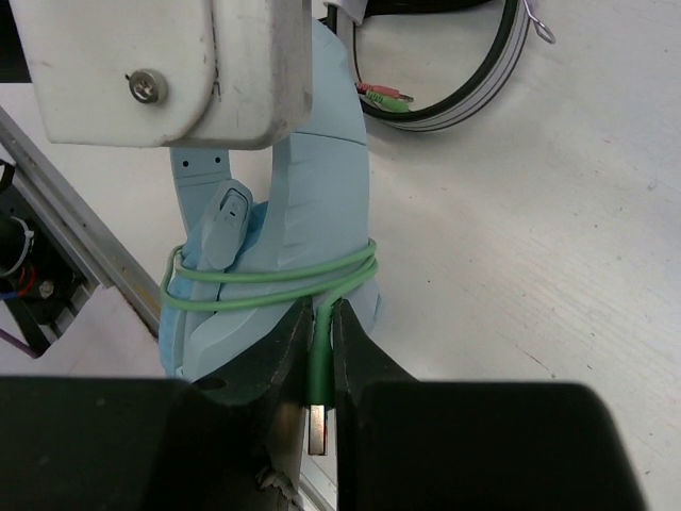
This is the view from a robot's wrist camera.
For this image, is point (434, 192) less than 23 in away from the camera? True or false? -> True.
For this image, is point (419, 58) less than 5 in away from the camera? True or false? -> False.
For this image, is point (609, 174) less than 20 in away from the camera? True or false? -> True.
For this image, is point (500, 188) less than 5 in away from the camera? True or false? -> False.
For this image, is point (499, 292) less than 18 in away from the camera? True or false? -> True.
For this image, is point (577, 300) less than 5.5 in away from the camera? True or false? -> False.
